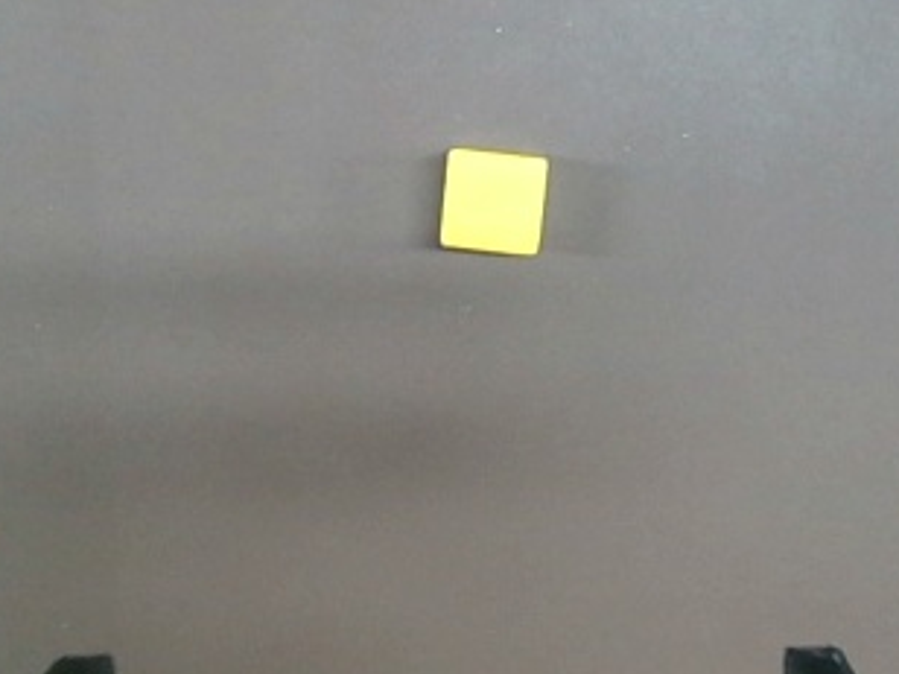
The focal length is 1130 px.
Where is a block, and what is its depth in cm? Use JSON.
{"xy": [491, 188], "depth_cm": 55.8}
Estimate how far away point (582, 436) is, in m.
0.627
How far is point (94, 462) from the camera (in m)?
0.636
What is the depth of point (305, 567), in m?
0.641
